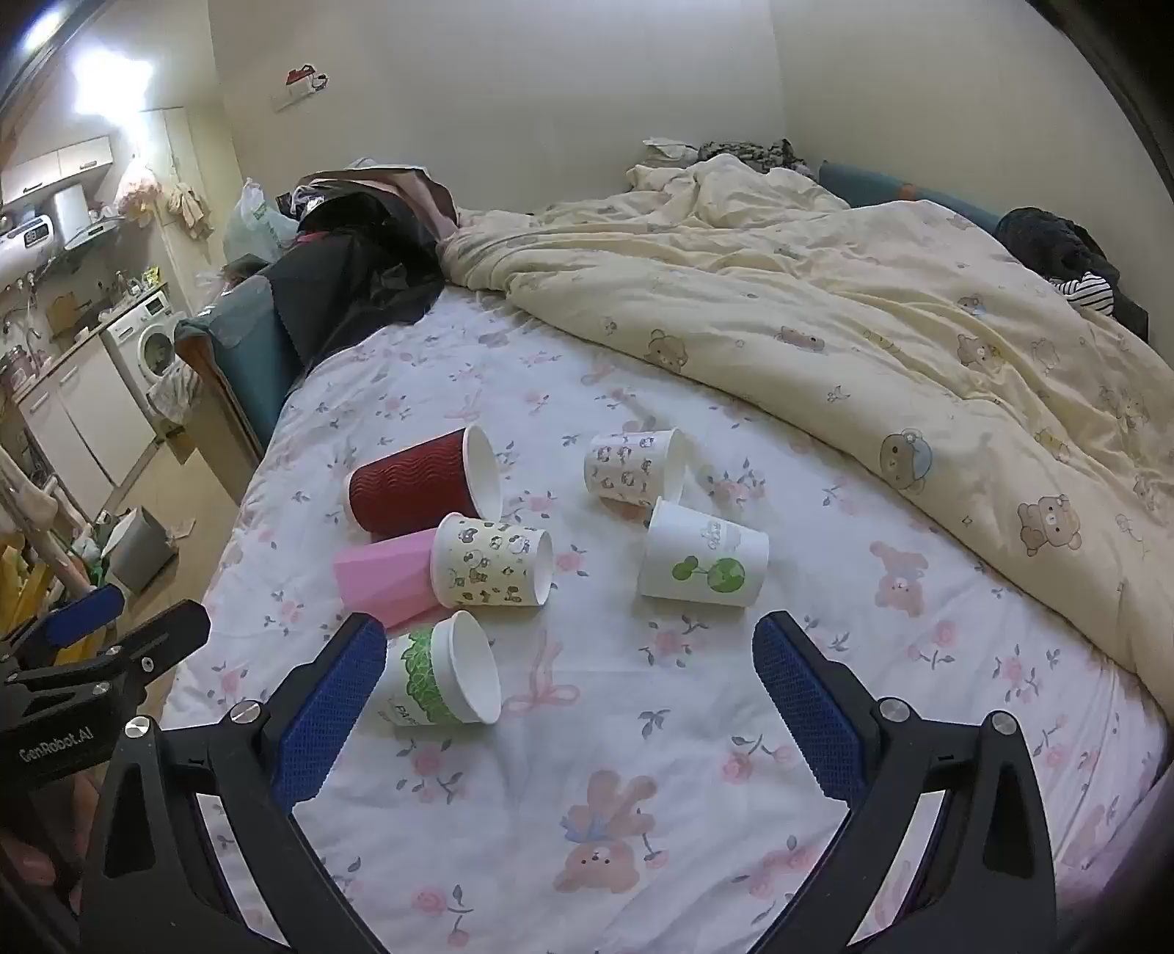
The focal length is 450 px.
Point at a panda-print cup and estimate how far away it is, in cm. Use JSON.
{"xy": [483, 561], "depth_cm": 28.9}
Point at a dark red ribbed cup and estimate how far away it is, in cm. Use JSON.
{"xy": [397, 494], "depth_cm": 34.8}
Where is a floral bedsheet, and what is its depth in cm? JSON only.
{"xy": [642, 803], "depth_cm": 20.8}
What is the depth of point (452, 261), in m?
0.878
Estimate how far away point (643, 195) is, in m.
1.048
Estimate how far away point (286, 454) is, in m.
0.483
